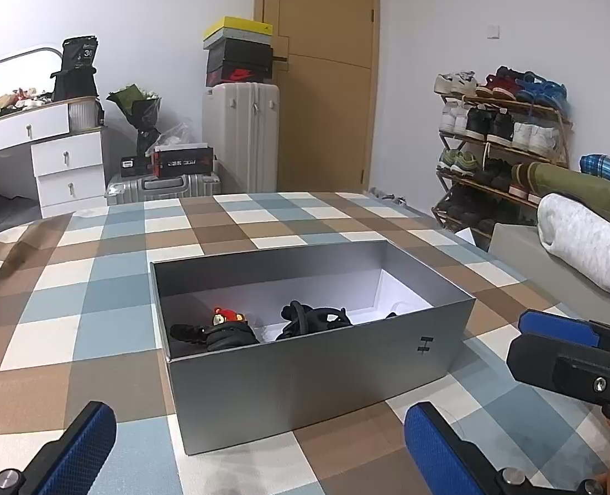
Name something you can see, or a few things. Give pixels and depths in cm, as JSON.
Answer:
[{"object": "grey box", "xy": [315, 373], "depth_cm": 15.2}, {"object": "dark jewelry", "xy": [234, 335], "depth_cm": 16.1}]

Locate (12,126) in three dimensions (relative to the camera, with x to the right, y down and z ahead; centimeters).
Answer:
(-120.0, -60.7, 99.7)

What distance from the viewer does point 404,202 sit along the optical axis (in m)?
2.059

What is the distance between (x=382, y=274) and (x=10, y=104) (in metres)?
1.720

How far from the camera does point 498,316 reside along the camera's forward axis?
30.6cm

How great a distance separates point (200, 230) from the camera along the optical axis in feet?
1.415

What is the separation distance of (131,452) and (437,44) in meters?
2.257

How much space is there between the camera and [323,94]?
2.101m

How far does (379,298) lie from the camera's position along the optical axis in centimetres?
28.0

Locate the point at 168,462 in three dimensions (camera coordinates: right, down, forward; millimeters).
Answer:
(-65, 103, 130)

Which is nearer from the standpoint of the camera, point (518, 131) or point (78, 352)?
point (78, 352)

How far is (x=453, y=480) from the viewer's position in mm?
66

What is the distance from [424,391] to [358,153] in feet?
7.670

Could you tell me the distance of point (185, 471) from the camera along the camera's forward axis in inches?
5.01

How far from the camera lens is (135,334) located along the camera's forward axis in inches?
8.70

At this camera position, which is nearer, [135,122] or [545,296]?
[545,296]

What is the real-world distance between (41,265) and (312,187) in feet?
6.817

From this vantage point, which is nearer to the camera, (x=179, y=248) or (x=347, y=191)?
(x=179, y=248)
